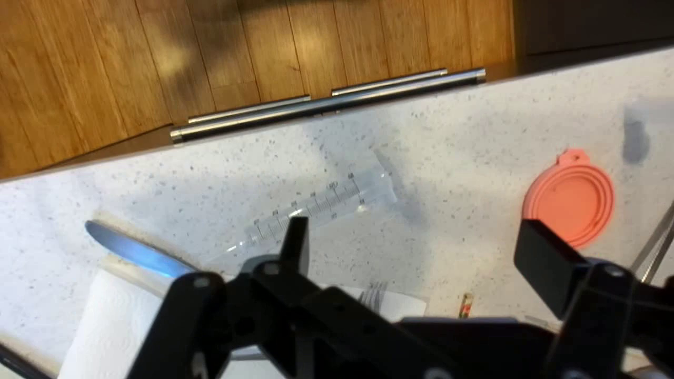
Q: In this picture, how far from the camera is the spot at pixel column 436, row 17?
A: 129.0 centimeters
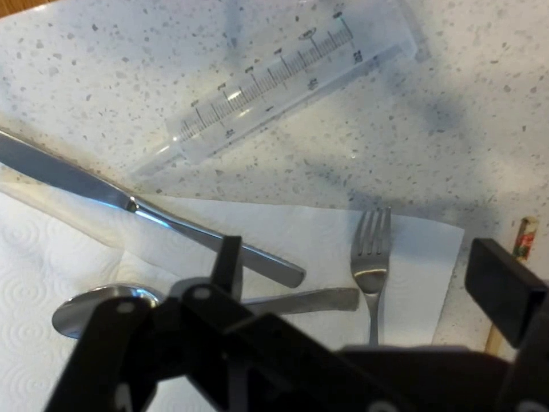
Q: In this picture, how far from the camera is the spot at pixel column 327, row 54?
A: 23.6 centimeters
